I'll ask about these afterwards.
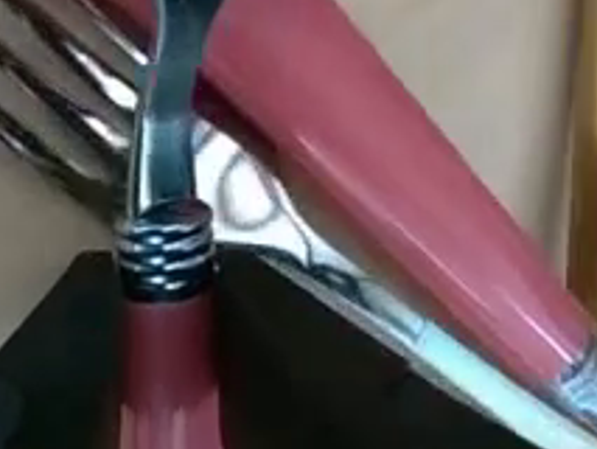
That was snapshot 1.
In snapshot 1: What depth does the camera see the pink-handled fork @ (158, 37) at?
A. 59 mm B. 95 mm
B
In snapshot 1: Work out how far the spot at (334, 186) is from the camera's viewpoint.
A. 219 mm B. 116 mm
B
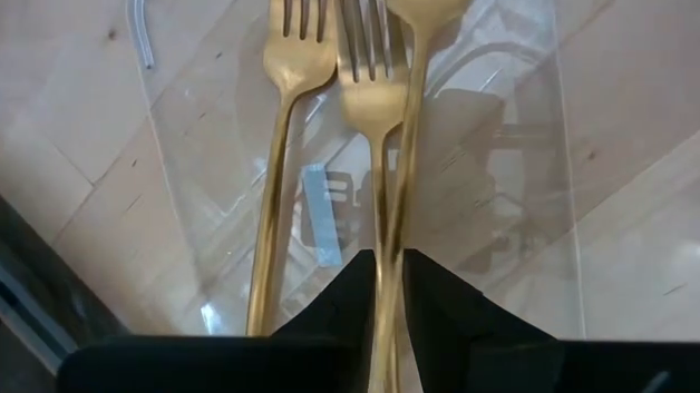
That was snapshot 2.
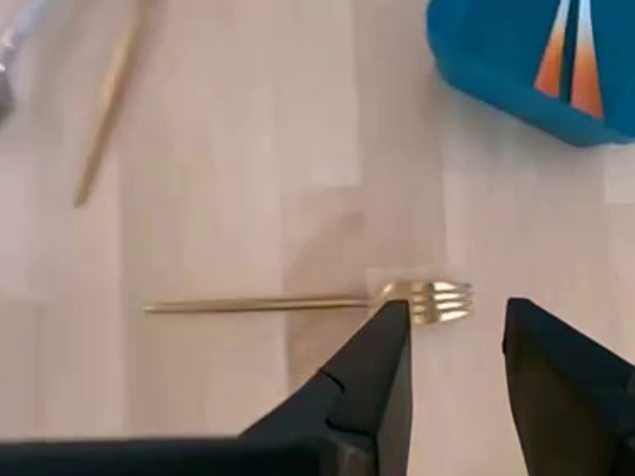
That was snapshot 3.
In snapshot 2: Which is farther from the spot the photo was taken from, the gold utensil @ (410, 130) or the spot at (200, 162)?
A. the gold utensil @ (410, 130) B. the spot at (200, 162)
B
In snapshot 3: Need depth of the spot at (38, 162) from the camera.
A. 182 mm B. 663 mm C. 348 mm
C
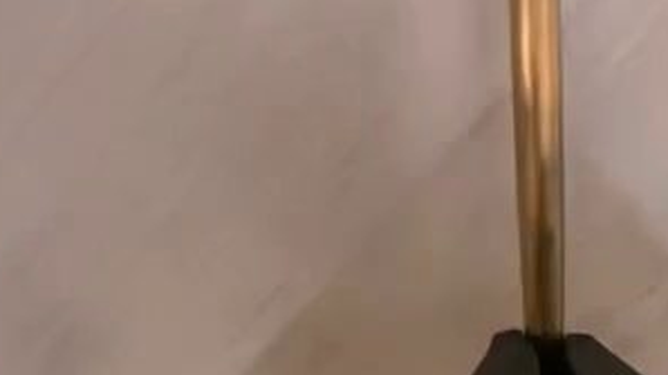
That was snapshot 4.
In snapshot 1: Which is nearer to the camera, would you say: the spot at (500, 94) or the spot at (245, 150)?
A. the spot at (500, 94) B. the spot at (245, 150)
B
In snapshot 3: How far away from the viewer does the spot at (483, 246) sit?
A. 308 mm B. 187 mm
A
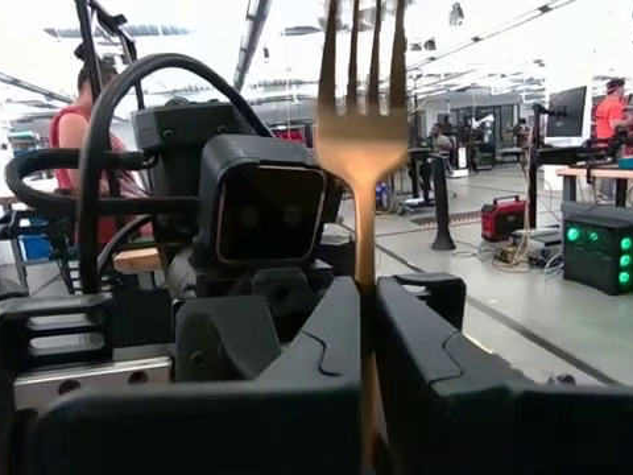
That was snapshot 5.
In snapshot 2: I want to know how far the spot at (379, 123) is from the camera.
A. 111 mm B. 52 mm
A
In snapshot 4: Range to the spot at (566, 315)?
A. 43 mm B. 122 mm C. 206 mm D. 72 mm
B
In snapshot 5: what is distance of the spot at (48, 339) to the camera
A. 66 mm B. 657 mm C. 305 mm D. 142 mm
D
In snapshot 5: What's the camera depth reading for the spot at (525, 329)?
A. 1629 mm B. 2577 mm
B
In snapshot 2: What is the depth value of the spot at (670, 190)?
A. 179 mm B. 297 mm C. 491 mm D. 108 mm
D
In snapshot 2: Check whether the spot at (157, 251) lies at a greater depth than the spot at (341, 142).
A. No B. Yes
B
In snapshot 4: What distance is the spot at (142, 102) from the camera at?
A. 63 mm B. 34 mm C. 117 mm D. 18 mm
C
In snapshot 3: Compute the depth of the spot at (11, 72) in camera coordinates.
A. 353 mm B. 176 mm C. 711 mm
A
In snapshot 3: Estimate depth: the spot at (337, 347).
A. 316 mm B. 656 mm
A
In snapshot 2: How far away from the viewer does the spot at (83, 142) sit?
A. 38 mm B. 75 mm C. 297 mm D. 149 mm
D
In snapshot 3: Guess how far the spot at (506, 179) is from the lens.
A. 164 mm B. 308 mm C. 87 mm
B
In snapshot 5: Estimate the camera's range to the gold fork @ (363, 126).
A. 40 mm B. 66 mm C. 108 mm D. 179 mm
C
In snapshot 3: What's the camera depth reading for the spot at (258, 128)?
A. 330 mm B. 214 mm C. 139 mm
A
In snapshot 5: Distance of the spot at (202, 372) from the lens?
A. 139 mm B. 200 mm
A
